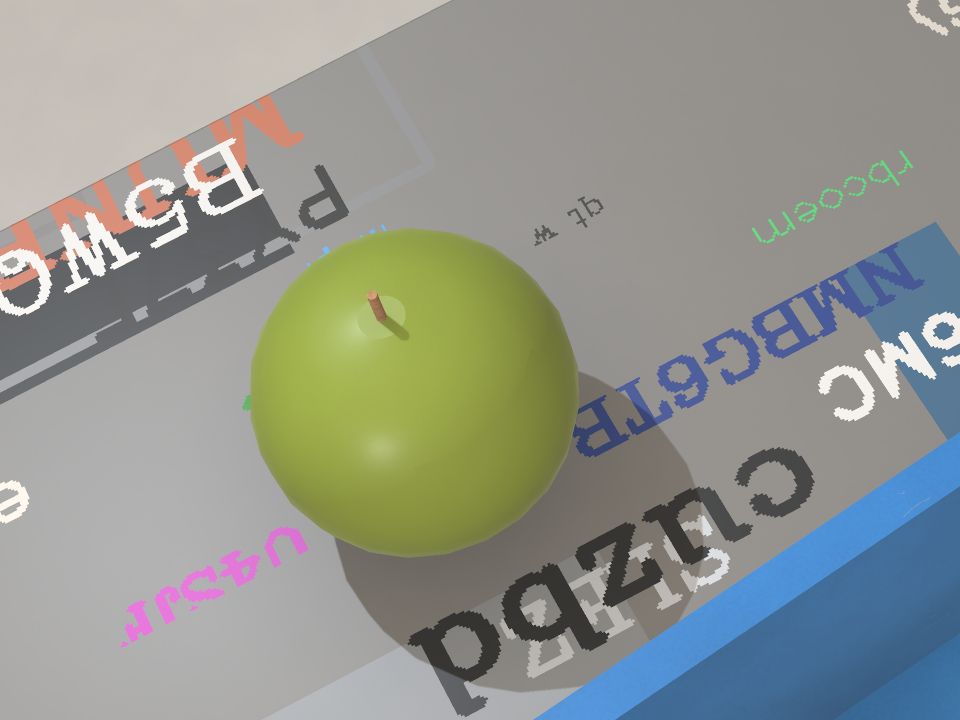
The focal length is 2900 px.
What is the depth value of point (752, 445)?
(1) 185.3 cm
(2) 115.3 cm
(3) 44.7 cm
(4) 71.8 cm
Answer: (4)
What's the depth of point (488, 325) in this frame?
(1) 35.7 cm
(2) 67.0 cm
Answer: (2)
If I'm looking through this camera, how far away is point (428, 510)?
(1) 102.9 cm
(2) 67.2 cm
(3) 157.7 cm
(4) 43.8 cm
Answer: (2)
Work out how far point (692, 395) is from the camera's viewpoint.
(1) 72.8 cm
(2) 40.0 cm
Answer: (1)
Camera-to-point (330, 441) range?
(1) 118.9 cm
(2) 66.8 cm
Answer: (2)
